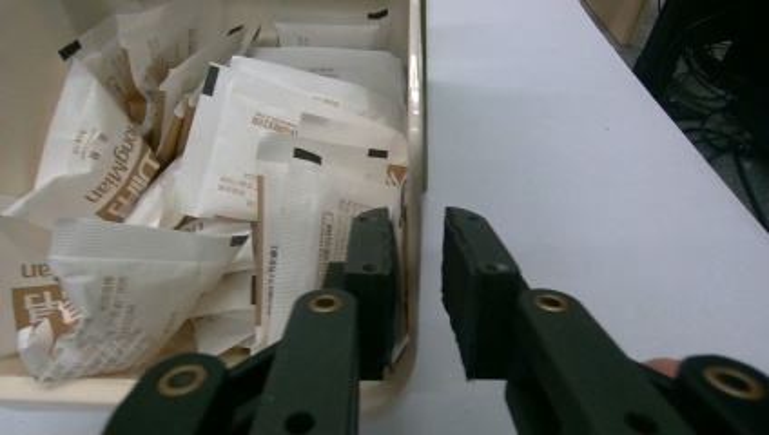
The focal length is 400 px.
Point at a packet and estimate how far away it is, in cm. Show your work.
Location: (136, 272)
Endpoints: (121, 371), (138, 227)
Span in pixels = sqrt((138 - 121)^2 + (371 - 227)^2) = 145 px
Physical span ≈ 3.9 cm
Depth = focal length * physical span / span in pixels = 400 * 3.9 / 145 = 10.8 cm
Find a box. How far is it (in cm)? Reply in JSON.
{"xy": [40, 24], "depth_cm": 13.7}
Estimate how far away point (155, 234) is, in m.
0.110
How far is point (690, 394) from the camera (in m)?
0.054
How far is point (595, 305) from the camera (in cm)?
16.2
